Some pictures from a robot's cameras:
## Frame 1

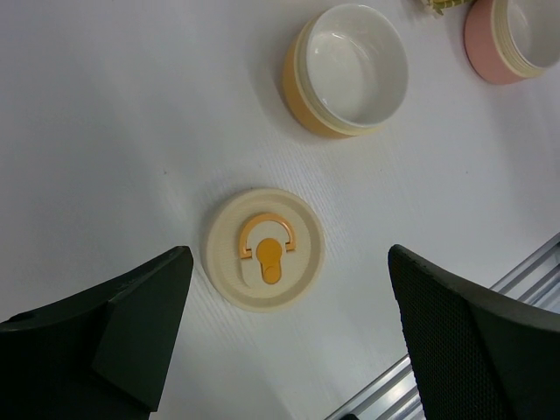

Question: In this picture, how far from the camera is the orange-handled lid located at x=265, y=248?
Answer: 311 mm

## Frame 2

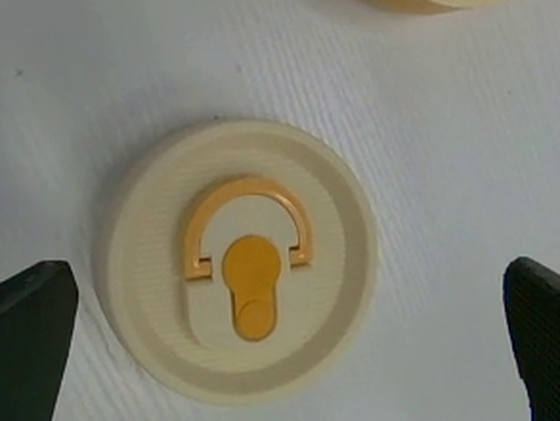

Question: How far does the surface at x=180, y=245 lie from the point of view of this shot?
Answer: 289 mm

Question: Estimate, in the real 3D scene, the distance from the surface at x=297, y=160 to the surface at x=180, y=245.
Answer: 59 mm

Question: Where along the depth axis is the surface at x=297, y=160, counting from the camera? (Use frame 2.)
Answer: 305 mm

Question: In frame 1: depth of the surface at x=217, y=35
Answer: 306 mm

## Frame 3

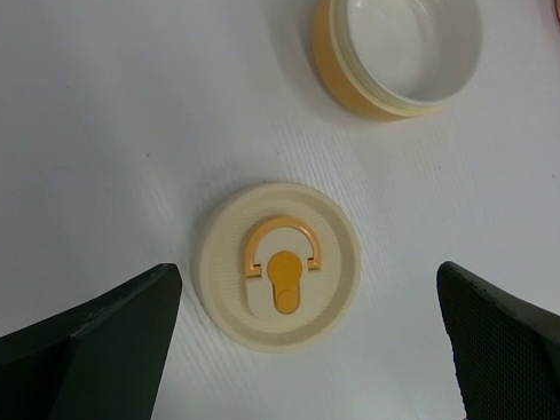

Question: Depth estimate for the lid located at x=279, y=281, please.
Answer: 298 mm

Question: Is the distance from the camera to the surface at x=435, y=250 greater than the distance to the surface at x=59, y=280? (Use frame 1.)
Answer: Yes

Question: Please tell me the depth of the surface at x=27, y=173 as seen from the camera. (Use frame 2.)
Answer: 277 mm

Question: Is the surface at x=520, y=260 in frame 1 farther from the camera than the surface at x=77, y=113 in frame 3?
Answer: Yes

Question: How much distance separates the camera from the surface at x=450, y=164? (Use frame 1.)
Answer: 414 mm

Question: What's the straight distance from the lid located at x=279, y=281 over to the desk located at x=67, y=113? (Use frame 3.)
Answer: 166 mm

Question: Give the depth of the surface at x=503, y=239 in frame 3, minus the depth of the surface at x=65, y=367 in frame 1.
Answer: 315 mm

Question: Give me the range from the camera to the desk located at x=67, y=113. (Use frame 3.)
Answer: 270 mm

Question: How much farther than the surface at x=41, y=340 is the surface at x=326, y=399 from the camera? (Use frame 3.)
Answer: 243 mm

